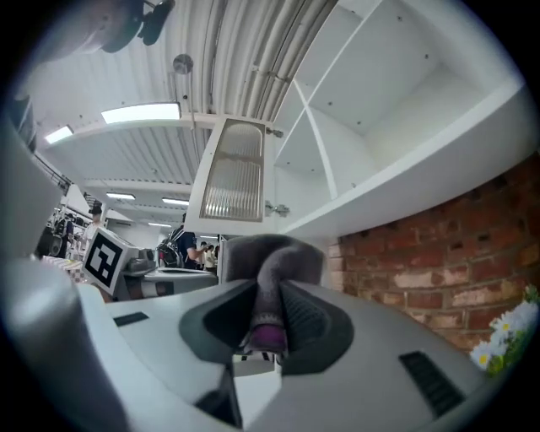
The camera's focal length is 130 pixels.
Which is the far one, the spot at (377, 155) or the cloth located at (271, 263)? Reply in plain English.
That would be the spot at (377, 155).
If I'm looking through this camera, how far away is the spot at (288, 180)? (in metres) Reply in plain English.
Approximately 0.533 metres.
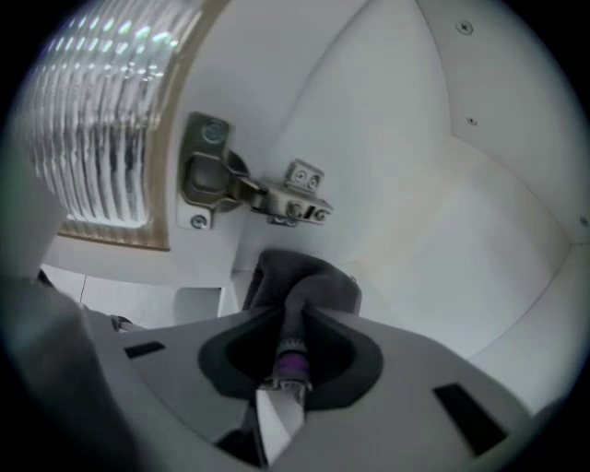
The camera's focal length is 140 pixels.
Which is the far one, the spot at (303, 157) or the spot at (415, 178)? Reply in plain English.
That would be the spot at (415, 178).
If I'm looking through this camera, how far away is the cloth located at (300, 286)? (in metres) Reply in plain English.
Approximately 0.117 metres.
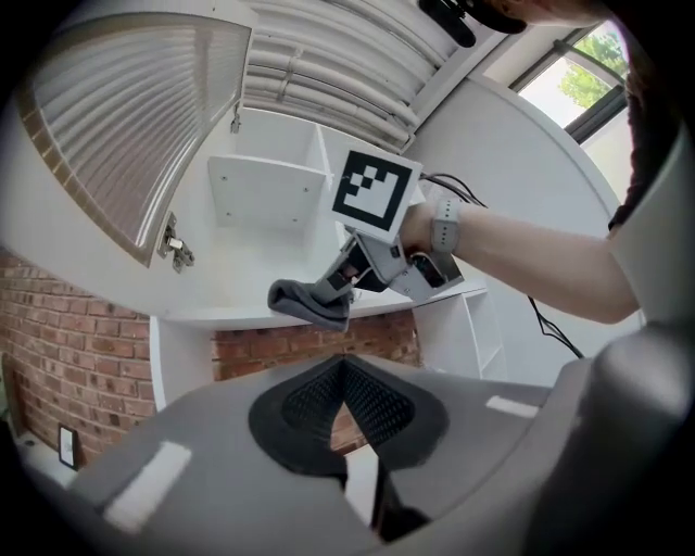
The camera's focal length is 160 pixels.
Which is the far one, the cloth located at (311, 305) or the spot at (474, 166)? Reply in plain English.
That would be the spot at (474, 166).
If I'm looking through this camera, how far away is the spot at (207, 329)? (in metres) Reply in plain English.
Approximately 0.300 metres.
